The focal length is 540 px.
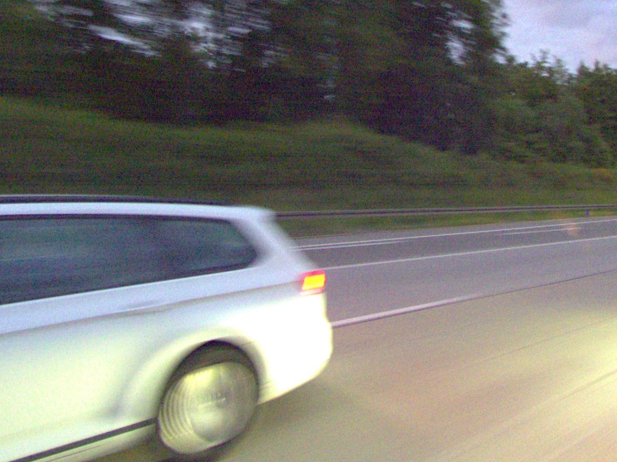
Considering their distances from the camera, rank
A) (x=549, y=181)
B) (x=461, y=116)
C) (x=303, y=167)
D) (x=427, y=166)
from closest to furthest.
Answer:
(x=303, y=167) → (x=427, y=166) → (x=549, y=181) → (x=461, y=116)

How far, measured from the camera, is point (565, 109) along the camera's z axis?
60.5 m

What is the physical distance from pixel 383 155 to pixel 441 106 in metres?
12.4

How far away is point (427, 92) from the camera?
42.8m

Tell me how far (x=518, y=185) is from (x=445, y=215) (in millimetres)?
16608

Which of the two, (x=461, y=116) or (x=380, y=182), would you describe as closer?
(x=380, y=182)

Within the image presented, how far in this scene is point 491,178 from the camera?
39111 mm

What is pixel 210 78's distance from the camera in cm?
3739

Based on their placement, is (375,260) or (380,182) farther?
(380,182)

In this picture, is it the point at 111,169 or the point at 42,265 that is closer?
the point at 42,265

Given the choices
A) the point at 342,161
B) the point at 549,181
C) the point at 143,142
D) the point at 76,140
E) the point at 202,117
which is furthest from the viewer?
the point at 549,181

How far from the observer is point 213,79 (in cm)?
3803

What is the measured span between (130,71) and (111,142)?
45.3 feet

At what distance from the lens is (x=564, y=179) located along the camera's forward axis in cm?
4688

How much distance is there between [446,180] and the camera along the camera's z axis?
113 feet

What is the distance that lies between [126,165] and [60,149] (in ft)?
7.41

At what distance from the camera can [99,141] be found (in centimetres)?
2063

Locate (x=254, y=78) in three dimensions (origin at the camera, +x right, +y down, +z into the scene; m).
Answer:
(-3.23, -8.85, 32.31)

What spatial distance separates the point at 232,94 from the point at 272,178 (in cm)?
803

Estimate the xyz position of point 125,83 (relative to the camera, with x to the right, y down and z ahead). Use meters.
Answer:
(-9.90, -7.75, 29.56)

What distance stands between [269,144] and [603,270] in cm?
1796

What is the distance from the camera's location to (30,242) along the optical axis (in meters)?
2.70

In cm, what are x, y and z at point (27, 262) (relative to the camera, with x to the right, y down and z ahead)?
(-134, 14, 271)
